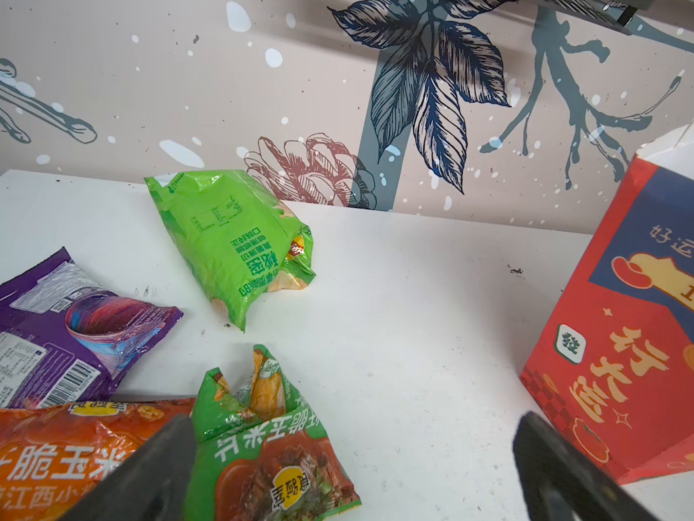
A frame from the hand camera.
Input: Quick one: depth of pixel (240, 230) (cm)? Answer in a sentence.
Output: The z-distance from the camera to pixel (240, 230) is 36.3 cm.
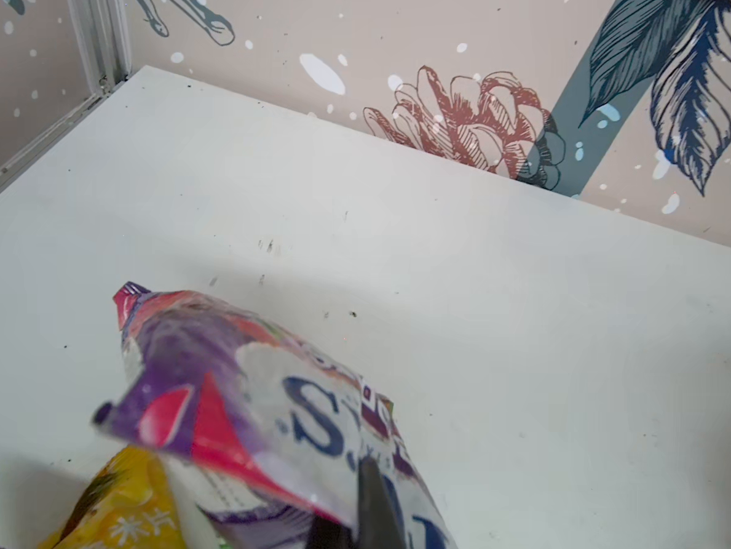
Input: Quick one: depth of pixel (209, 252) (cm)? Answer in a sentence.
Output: The z-distance from the camera to pixel (209, 252) is 36.3 cm.
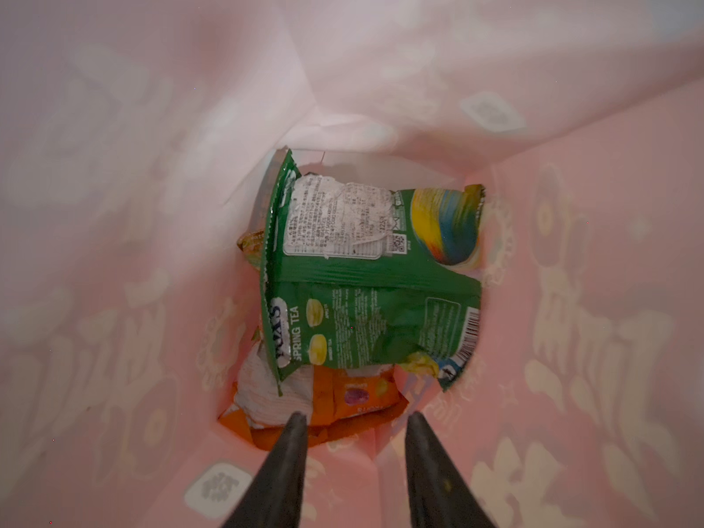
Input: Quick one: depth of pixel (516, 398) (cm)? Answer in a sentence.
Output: The z-distance from the camera to pixel (516, 398) is 14.0 cm.
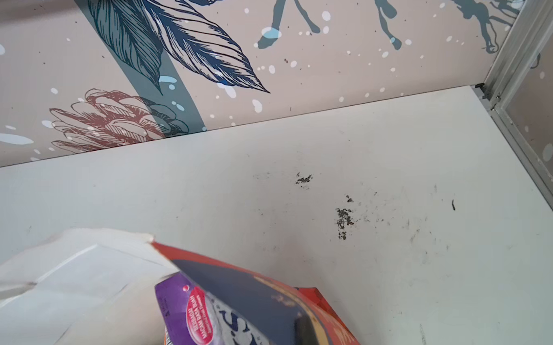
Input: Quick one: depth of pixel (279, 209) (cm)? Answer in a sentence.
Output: The z-distance from the camera to pixel (279, 209) is 42.8 cm.
